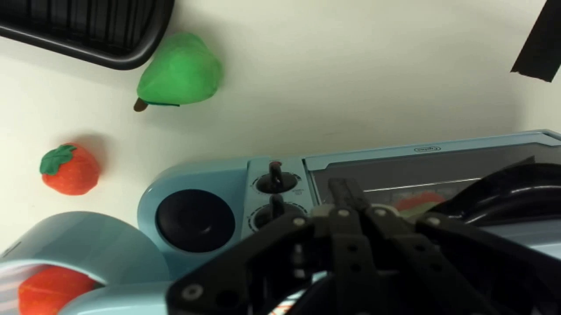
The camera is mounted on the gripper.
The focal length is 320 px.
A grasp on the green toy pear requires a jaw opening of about 7.1 cm.
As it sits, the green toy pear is 6.3 cm tall.
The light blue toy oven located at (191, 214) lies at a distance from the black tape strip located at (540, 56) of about 40.9 cm.
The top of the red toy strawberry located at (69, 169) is 4.9 cm above the tabletop.
